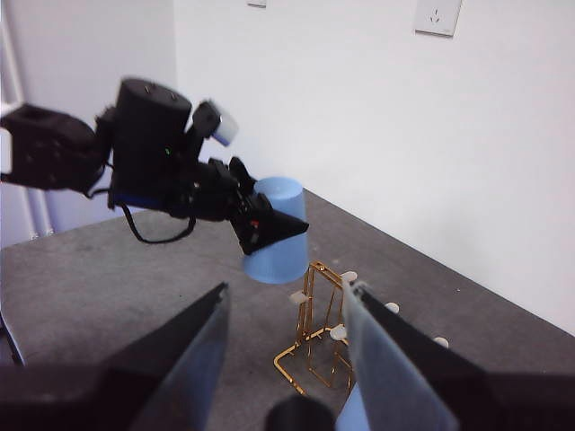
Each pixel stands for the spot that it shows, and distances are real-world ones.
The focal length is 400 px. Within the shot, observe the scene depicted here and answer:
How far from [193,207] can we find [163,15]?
3.559 feet

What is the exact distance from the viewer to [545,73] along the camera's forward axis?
649mm

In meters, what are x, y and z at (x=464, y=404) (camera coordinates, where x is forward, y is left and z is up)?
(0.065, -0.027, -0.030)

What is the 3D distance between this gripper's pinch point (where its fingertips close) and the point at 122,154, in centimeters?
29.5

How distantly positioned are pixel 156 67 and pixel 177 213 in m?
1.07

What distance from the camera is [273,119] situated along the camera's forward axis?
3.770 feet

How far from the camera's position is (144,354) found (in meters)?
0.08

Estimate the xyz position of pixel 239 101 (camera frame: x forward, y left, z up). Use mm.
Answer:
(1223, 166, 342)

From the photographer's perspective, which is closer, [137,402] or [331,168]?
[137,402]

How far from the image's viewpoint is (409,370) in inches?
3.30

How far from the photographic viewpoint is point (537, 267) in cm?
75.9

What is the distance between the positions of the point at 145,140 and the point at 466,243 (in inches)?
27.86

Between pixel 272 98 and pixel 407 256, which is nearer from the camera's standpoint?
pixel 407 256

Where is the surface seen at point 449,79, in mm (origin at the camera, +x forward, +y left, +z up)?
(763, -290, 253)

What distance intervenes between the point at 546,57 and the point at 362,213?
20.22 inches

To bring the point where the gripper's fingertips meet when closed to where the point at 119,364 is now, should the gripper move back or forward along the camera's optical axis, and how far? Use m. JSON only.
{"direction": "back", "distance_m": 0.046}

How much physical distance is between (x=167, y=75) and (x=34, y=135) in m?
1.12

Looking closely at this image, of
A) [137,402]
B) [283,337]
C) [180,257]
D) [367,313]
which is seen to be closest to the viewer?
[137,402]

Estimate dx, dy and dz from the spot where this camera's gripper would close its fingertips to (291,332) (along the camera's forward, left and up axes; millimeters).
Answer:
(568, 6, -173)

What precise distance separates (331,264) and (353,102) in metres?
0.38

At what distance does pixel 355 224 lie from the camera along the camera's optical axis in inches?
40.04

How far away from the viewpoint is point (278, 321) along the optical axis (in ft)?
2.33

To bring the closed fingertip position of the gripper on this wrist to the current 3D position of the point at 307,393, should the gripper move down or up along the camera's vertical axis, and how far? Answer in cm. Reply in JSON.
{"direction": "down", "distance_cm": 23.3}

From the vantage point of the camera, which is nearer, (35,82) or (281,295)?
(281,295)

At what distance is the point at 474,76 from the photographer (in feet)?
2.40

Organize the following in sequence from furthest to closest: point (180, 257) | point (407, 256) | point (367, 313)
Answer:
point (407, 256)
point (180, 257)
point (367, 313)

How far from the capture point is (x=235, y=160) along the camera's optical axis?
0.46 meters
